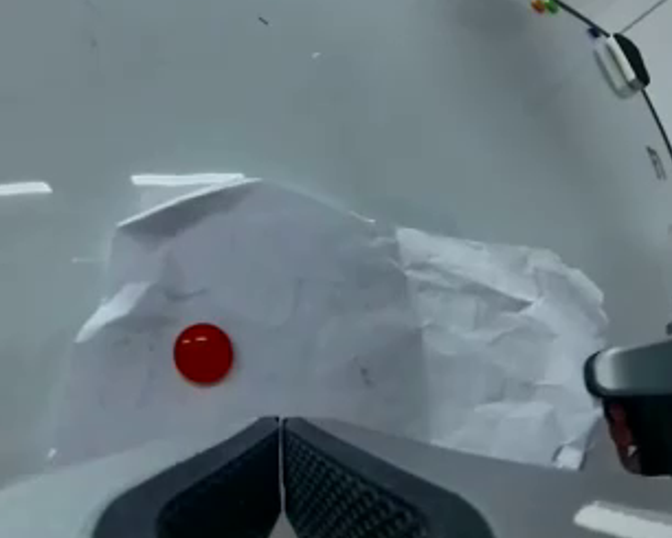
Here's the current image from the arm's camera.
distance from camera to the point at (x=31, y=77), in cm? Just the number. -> 15.3
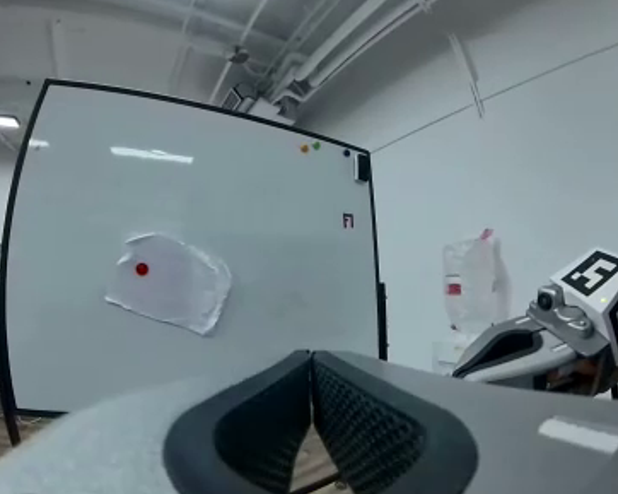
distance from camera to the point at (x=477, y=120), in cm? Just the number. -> 126.2
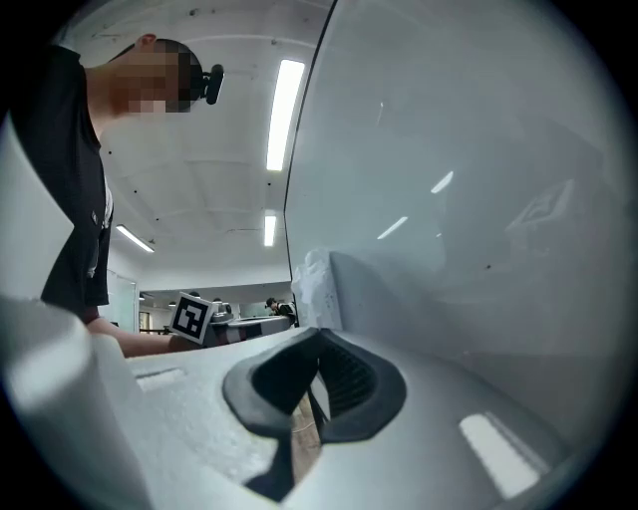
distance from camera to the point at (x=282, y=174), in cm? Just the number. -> 284.4
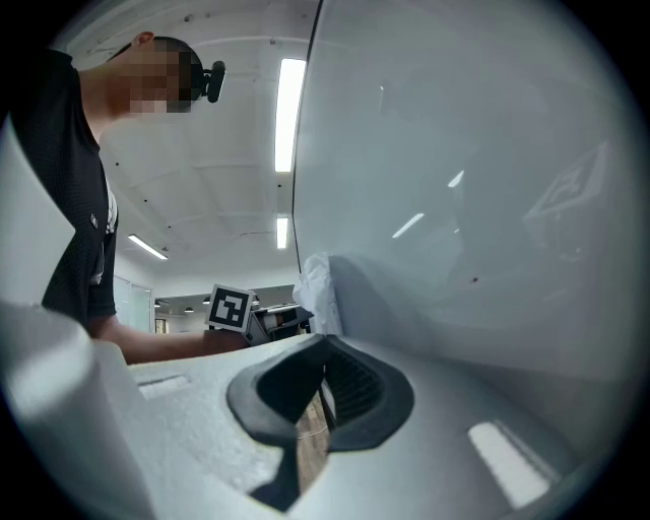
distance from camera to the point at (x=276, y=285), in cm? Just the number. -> 465.1
